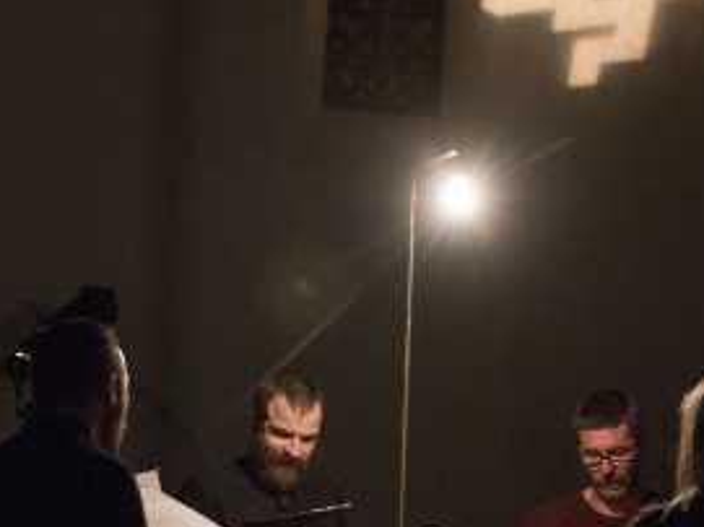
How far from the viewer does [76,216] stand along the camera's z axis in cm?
1269

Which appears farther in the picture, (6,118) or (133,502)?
(6,118)

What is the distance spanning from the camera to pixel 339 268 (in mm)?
12494

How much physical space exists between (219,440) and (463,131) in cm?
197

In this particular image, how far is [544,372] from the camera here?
12.6 m

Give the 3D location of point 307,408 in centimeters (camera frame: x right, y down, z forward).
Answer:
(-15, 50, 878)

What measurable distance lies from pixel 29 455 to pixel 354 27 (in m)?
7.82

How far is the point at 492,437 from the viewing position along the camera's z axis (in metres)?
12.6

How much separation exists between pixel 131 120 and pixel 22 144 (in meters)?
0.57

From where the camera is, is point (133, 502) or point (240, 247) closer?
point (133, 502)

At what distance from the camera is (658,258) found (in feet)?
41.5

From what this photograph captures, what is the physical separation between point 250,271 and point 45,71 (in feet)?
4.78

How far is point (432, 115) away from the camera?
12773 millimetres

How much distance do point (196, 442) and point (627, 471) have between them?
3861mm

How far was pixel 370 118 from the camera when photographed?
12.7m

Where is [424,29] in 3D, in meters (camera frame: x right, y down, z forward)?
(0.37, -1.20, 13.02)

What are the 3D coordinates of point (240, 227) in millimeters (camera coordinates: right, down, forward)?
(-556, -181, 12598)

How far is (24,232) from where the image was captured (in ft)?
41.4

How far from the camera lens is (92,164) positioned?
12742mm

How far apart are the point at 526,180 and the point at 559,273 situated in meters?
0.50

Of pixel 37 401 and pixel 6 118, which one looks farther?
pixel 6 118
